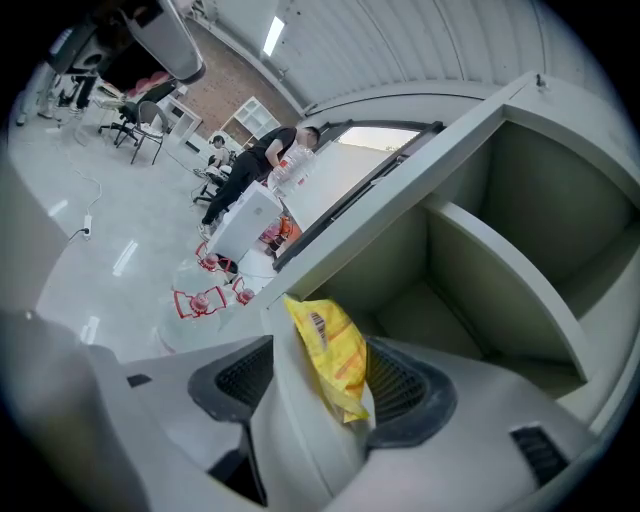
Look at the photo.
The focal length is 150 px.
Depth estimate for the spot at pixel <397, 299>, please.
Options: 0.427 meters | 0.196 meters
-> 0.427 meters
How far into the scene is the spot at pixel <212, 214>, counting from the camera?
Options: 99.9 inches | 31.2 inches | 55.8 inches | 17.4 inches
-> 55.8 inches
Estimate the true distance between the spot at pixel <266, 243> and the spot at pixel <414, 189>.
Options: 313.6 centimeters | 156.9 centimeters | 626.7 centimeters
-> 156.9 centimeters
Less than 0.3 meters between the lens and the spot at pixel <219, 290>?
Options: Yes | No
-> No
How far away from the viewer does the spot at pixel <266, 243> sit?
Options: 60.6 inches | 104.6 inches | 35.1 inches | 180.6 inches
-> 60.6 inches
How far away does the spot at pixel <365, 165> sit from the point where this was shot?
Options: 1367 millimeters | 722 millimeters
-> 1367 millimeters
